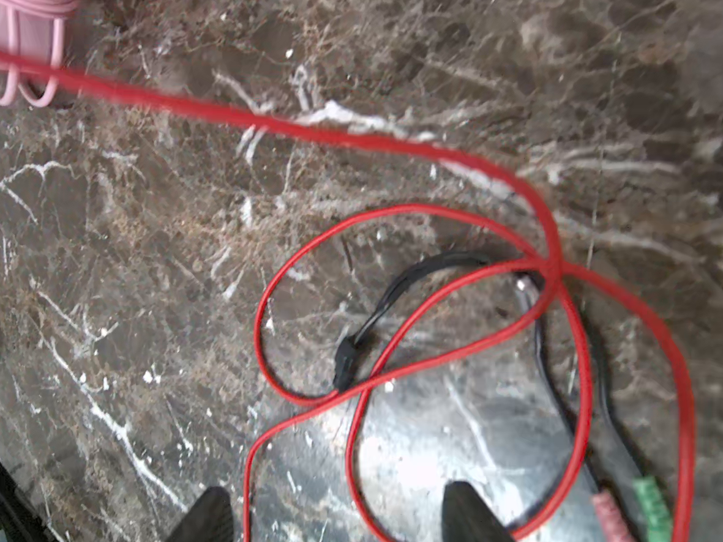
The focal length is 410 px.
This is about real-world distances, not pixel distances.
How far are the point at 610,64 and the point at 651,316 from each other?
0.244ft

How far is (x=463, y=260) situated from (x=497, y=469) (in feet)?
0.25

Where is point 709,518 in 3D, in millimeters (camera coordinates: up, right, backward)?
(-69, 102, -128)

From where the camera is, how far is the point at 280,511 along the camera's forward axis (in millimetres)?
222

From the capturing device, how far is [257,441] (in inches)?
8.87

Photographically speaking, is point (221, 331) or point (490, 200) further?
point (221, 331)

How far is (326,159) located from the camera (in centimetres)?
19.2

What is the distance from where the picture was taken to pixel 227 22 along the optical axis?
0.22 m

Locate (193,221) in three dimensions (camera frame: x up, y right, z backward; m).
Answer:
(0.028, -0.103, -0.246)

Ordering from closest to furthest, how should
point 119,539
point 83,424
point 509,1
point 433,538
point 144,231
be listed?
point 509,1 < point 433,538 < point 144,231 < point 119,539 < point 83,424

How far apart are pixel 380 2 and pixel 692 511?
200mm

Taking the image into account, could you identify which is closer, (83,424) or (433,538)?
(433,538)

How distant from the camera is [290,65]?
0.20m

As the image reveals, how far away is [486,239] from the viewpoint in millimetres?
156

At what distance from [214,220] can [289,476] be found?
0.458 feet

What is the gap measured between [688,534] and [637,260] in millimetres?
79

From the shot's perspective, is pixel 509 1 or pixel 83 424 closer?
pixel 509 1

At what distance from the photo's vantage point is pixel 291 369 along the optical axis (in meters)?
0.21

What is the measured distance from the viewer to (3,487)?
0.46 metres

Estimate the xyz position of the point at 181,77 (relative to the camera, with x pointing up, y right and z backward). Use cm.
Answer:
(11.0, -11.0, -24.3)

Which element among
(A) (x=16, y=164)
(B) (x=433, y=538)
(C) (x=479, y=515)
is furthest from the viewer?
(A) (x=16, y=164)

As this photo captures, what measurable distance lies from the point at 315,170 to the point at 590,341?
0.426ft

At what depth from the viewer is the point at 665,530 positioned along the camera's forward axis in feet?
0.43
